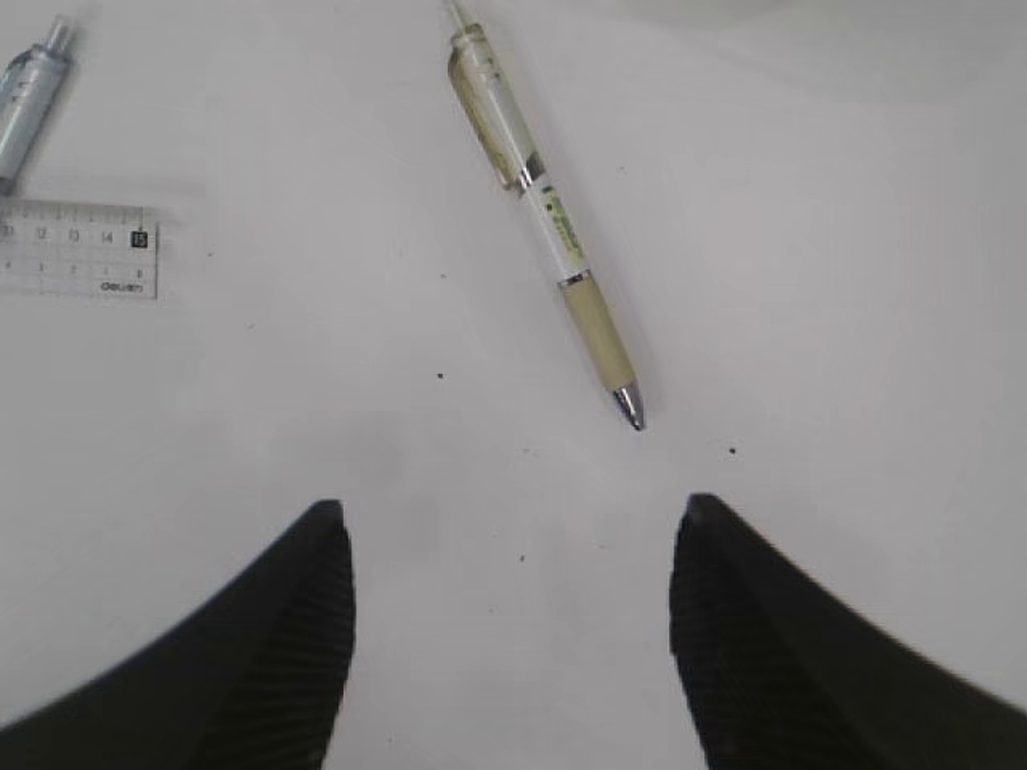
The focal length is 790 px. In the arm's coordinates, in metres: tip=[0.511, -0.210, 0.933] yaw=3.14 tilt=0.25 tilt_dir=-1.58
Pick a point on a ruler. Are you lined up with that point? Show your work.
Ruler: at (73, 249)
Spot straight below the gripper: (500, 355)
Gap right in the image ≈ -0.136 m
Gap up in the image ≈ 0.035 m
Image right, in the arm's axes = (cos(yaw), sin(yaw)) = (cos(3.14), sin(3.14)) = (-1.000, 0.002)
Image up, in the arm's axes = (-sin(yaw), cos(yaw)) = (-0.002, -1.000)
Move = gap right × image right + gap up × image up = -0.136 × (-1.000, 0.002) + 0.035 × (-0.002, -1.000) = (0.136, -0.035) m
New position = tip + move = (0.511, -0.210) + (0.136, -0.035) = (0.647, -0.245) m
Distance to move = √(0.136² + (-0.035)²) = 0.140 m
Lined up (within 0.02 m)? 0.140 ≥ 0.02, so no
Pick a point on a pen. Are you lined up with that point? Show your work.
Pen: at (487, 97)
Spot straight below the gripper: (500, 355)
Gap right in the image ≈ -0.004 m
Gap up in the image ≈ 0.082 m
Image right, in the arm's axes = (cos(yaw), sin(yaw)) = (cos(3.14), sin(3.14)) = (-1.000, 0.002)
Image up, in the arm's axes = (-sin(yaw), cos(yaw)) = (-0.002, -1.000)
Move = gap right × image right + gap up × image up = -0.004 × (-1.000, 0.002) + 0.082 × (-0.002, -1.000) = (0.004, -0.082) m
New position = tip + move = (0.511, -0.210) + (0.004, -0.082) = (0.515, -0.292) m
Distance to move = √(0.004² + (-0.082)²) = 0.082 m
Lined up (within 0.02 m)? 0.082 ≥ 0.02, so no
